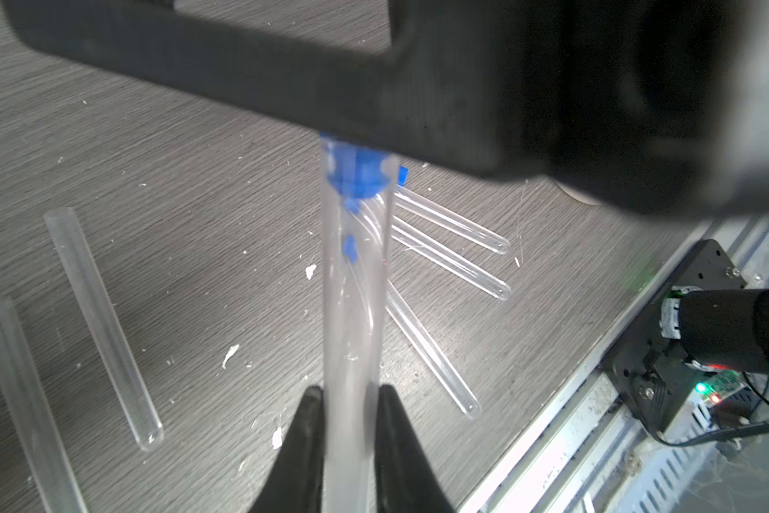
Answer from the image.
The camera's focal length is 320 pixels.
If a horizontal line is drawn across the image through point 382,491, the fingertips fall above it.
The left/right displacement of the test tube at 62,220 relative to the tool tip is 18.1 cm left.
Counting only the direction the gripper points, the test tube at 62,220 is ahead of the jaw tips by 12.5 cm.
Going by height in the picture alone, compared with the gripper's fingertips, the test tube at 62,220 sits higher.
